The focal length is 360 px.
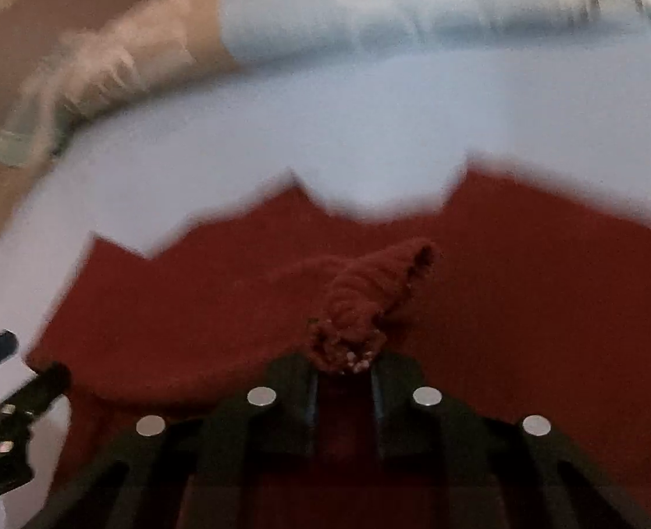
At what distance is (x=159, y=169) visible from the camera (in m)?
0.42

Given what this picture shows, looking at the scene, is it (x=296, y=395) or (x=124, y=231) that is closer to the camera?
(x=296, y=395)

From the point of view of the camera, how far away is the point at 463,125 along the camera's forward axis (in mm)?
288

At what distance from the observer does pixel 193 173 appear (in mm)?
380

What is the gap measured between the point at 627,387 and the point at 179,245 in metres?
0.33

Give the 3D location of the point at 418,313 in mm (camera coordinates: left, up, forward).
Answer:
(-49, -26, 186)

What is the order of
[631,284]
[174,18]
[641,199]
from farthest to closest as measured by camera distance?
[174,18] > [641,199] > [631,284]

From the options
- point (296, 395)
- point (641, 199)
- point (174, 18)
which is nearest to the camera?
point (296, 395)

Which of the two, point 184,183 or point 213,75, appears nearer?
point 184,183

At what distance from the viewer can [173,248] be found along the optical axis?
11.48 inches

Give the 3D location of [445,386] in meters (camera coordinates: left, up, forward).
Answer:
(-0.056, -0.058, 0.157)

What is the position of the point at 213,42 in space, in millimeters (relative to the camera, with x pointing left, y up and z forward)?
(184, 351, 477)

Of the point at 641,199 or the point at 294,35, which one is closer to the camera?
the point at 641,199

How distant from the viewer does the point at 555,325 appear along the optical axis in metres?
0.15

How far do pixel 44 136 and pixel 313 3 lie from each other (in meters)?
0.82

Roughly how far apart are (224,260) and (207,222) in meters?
0.06

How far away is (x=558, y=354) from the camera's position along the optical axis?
142mm

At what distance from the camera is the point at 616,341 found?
0.13m

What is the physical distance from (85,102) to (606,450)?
3.329 ft

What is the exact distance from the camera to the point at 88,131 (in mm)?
713

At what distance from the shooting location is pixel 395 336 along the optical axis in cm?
18.2

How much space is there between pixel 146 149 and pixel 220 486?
1.767ft

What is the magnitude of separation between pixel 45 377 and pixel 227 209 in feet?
0.71
